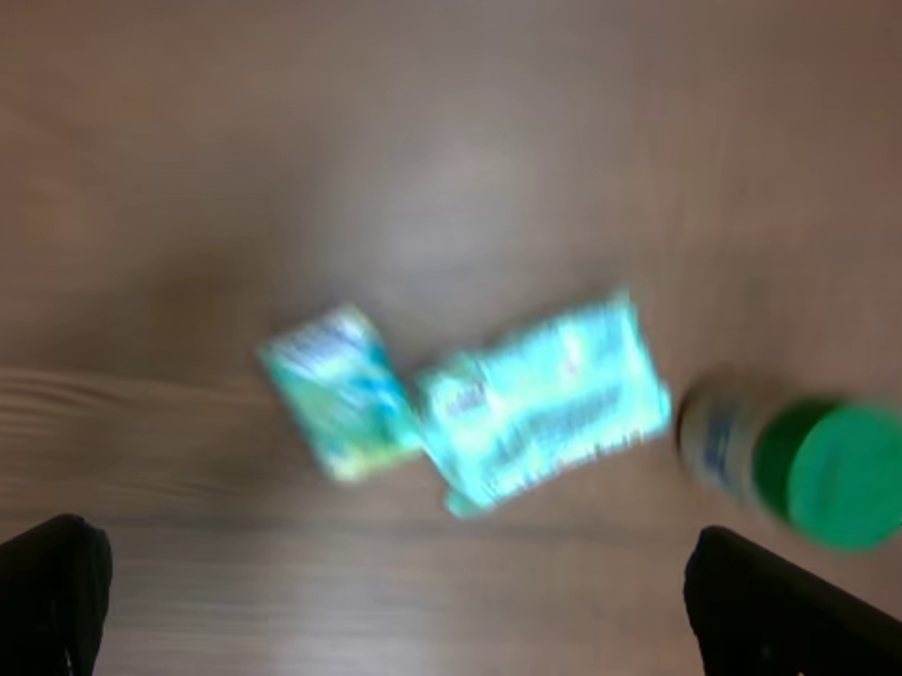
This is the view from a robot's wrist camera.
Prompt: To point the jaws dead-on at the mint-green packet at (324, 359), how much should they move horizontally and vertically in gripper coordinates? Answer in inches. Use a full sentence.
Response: The sideways and vertical offset from the gripper's axis to the mint-green packet at (324, 359) is 1.2 inches left and 2.4 inches down.

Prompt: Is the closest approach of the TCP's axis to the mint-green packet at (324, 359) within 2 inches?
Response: No.

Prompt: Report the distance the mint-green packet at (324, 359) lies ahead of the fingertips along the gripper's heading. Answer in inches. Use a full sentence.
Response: The fingertips would draw level with the mint-green packet at (324, 359) after a forward move of 7.1 inches.

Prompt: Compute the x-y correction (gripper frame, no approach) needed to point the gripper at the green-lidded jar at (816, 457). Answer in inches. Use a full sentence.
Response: The alignment correction needed for the green-lidded jar at (816, 457) in the end effector's frame is 7.2 inches right and 3.4 inches down.

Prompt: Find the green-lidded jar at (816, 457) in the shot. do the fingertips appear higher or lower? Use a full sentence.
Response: The fingertips are lower in the shot.

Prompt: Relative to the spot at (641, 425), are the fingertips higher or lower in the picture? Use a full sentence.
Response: The fingertips are lower in the picture.

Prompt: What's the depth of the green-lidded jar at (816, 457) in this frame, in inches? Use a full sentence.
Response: From where the picture was taken, the green-lidded jar at (816, 457) is about 10.2 inches away.

